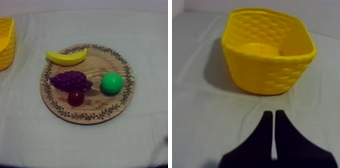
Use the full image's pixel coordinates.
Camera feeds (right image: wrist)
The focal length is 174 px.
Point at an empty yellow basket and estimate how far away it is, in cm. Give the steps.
Location: (269, 71)
Opposite edges: (221, 39), (308, 64)
Apparent size = √((308 − 221)² + (64 − 39)²) = 91 px
Physical size ≈ 17.5 cm
Distance = focal length × physical size ÷ apparent size = 174 × 17.5 ÷ 91 = 33.5 cm
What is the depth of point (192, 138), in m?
0.273
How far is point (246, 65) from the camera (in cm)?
30.3
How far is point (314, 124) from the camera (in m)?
0.350
